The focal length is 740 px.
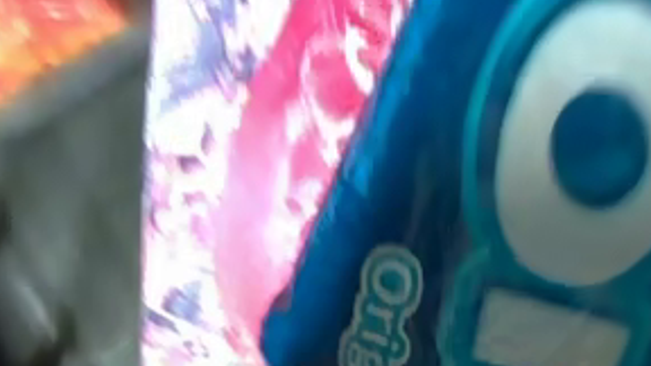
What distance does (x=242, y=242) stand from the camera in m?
0.125

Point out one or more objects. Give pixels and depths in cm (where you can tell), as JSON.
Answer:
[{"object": "pink-and-white packet", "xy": [270, 129], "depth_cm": 11.7}, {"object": "blue oreo original pack", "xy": [563, 247]}]

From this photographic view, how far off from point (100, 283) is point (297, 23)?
12.5 centimetres

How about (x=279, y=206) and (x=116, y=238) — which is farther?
(x=116, y=238)

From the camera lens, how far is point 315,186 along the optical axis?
11.3 centimetres

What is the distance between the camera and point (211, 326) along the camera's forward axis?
136 millimetres

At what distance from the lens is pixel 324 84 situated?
0.110 meters

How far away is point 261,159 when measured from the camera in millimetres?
119

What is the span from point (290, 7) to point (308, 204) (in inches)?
1.12

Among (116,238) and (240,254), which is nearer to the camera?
(240,254)

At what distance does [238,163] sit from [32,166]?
10.7 cm

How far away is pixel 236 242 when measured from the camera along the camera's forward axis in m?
0.126

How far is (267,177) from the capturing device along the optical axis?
4.68 inches

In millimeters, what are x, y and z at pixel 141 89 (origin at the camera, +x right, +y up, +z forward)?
(-44, 22, 193)

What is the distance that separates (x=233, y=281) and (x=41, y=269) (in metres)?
0.107

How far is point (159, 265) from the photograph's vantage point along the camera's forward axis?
13.8 cm

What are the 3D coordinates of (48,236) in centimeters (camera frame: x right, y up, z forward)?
(-7.3, -1.5, 21.3)
